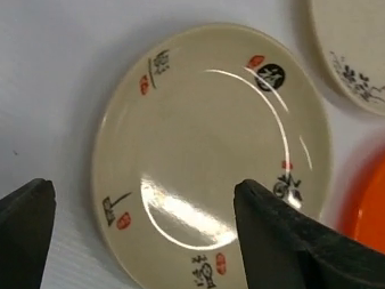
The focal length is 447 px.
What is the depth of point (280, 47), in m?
0.248
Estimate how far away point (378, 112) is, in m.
0.285
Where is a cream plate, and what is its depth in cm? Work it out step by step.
Location: (212, 165)
Opposite edges: (121, 264), (294, 60)
Size in the image = √((294 - 121)² + (264 - 60)²) = 267 px
Real size ≈ 14.7 cm
Distance from the camera = focal length × real size / size in the image = 447 × 14.7 / 267 = 24.6 cm
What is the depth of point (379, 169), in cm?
28.9
